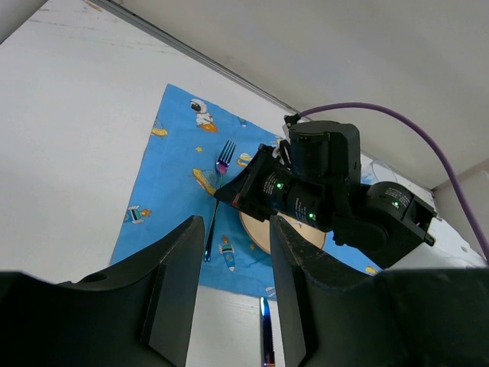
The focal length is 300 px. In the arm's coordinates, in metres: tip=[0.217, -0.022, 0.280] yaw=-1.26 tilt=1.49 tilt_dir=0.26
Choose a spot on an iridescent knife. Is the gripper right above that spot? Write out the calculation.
Iridescent knife: at (265, 320)
Where the gripper would land: (124, 315)
Error right in the picture ≈ 0.200 m
Error up in the picture ≈ 0.011 m
Picture right, in the arm's axes = (cos(yaw), sin(yaw)) = (cos(-1.26), sin(-1.26)) = (0.306, -0.952)
Picture up, in the arm's axes = (-sin(yaw), cos(yaw)) = (0.952, 0.306)
Move = error right × picture right + error up × picture up = 0.200 × (0.306, -0.952) + 0.011 × (0.952, 0.306) = (0.072, -0.187) m
Target = tip + move = (0.217, -0.022) + (0.072, -0.187) = (0.289, -0.209) m
Distance to move = √(0.072² + (-0.187)²) = 0.200 m
Lined up (within 0.02 m)? 0.200 ≥ 0.02, so no
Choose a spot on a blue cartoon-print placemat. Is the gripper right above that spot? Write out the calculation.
Blue cartoon-print placemat: at (173, 190)
Where the gripper would land: (124, 315)
Error right in the picture ≈ 0.035 m
Error up in the picture ≈ 0.184 m
Picture right, in the arm's axes = (cos(yaw), sin(yaw)) = (cos(-1.26), sin(-1.26)) = (0.306, -0.952)
Picture up, in the arm's axes = (-sin(yaw), cos(yaw)) = (0.952, 0.306)
Move = error right × picture right + error up × picture up = 0.035 × (0.306, -0.952) + 0.184 × (0.952, 0.306) = (0.186, 0.023) m
Target = tip + move = (0.217, -0.022) + (0.186, 0.023) = (0.403, 0.001) m
Distance to move = √(0.186² + 0.023²) = 0.187 m
Lined up (within 0.02 m)? 0.187 ≥ 0.02, so no
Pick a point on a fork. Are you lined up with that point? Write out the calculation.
Fork: at (223, 162)
Where the gripper would land: (124, 315)
Error right in the picture ≈ 0.113 m
Error up in the picture ≈ 0.263 m
Picture right, in the arm's axes = (cos(yaw), sin(yaw)) = (cos(-1.26), sin(-1.26)) = (0.306, -0.952)
Picture up, in the arm's axes = (-sin(yaw), cos(yaw)) = (0.952, 0.306)
Move = error right × picture right + error up × picture up = 0.113 × (0.306, -0.952) + 0.263 × (0.952, 0.306) = (0.285, -0.027) m
Target = tip + move = (0.217, -0.022) + (0.285, -0.027) = (0.502, -0.049) m
Distance to move = √(0.285² + (-0.027)²) = 0.286 m
Lined up (within 0.02 m)? 0.286 ≥ 0.02, so no
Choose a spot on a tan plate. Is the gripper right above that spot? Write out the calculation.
Tan plate: at (257, 229)
Where the gripper would land: (124, 315)
Error right in the picture ≈ 0.178 m
Error up in the picture ≈ 0.146 m
Picture right, in the arm's axes = (cos(yaw), sin(yaw)) = (cos(-1.26), sin(-1.26)) = (0.306, -0.952)
Picture up, in the arm's axes = (-sin(yaw), cos(yaw)) = (0.952, 0.306)
Move = error right × picture right + error up × picture up = 0.178 × (0.306, -0.952) + 0.146 × (0.952, 0.306) = (0.193, -0.125) m
Target = tip + move = (0.217, -0.022) + (0.193, -0.125) = (0.410, -0.147) m
Distance to move = √(0.193² + (-0.125)²) = 0.230 m
Lined up (within 0.02 m)? 0.230 ≥ 0.02, so no
